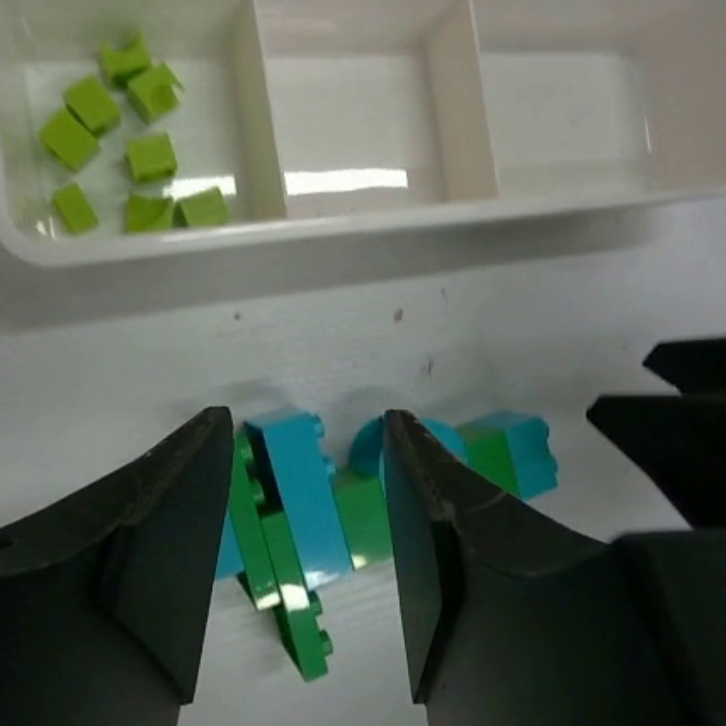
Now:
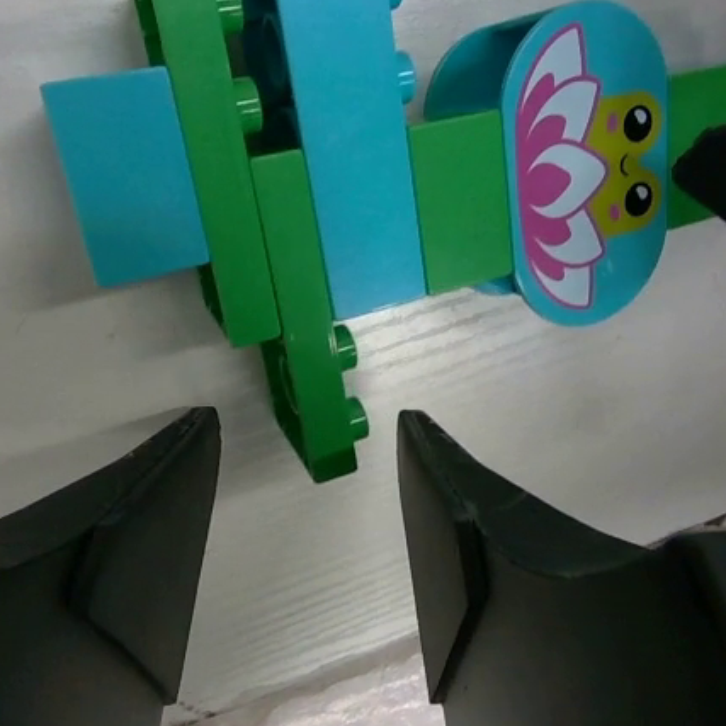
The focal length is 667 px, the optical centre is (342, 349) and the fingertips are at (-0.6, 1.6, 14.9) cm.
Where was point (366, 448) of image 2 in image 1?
[332, 662]
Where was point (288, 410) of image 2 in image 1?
[287, 640]
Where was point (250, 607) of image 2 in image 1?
out of view
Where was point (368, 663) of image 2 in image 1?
out of view
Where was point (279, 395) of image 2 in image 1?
[283, 632]
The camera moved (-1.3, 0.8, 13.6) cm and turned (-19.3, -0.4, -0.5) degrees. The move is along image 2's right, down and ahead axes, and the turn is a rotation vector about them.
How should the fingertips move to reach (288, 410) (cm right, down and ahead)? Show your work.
Match in image 1: (287, 640)
Lens distortion: too large to triangulate
Depth by eye ≈ 13.8 cm
Right of the camera = (x − centre x) × depth ÷ focal length = (288 − 342) × 13.8 ÷ 667 = -1.1 cm
Down from the camera = (y − centre y) × depth ÷ focal length = (410 − 349) × 13.8 ÷ 667 = 1.3 cm
From the fingertips = (right, down, depth) − fingertips = (-1.1, 1.3, 13.8) − (-0.6, 1.6, 14.9) = (-0.5, -0.3, -1.1) cm
Between the fingers? maybe
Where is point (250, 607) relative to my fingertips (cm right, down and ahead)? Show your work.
Match in image 1: out of view, so can't triangulate
Depth by eye ≈ 17.4 cm
Right of the camera = (x − centre x) × depth ÷ focal length = (250 − 342) × 17.4 ÷ 667 = -2.4 cm
Down from the camera = (y − centre y) × depth ÷ focal length = (607 − 349) × 17.4 ÷ 667 = 6.7 cm
From the fingertips = (right, down, depth) − fingertips = (-2.4, 6.7, 17.4) − (-0.6, 1.6, 14.9) = (-1.8, 5.1, 2.5) cm
Between the fingers? no
